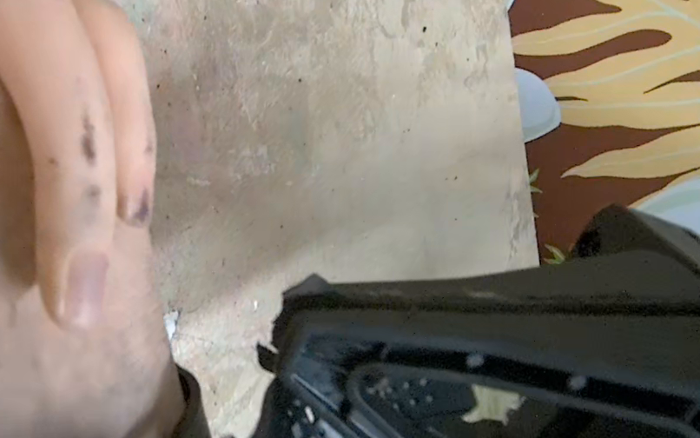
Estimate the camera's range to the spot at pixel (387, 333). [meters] I'd say 0.114 meters.
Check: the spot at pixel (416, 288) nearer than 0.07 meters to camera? no
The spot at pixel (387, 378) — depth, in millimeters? 123 millimeters from the camera.
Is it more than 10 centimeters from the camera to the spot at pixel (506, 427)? yes
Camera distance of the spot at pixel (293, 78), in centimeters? Approximately 25.0 centimeters.
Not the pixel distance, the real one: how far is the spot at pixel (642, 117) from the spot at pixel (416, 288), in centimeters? About 52.0 centimeters apart.
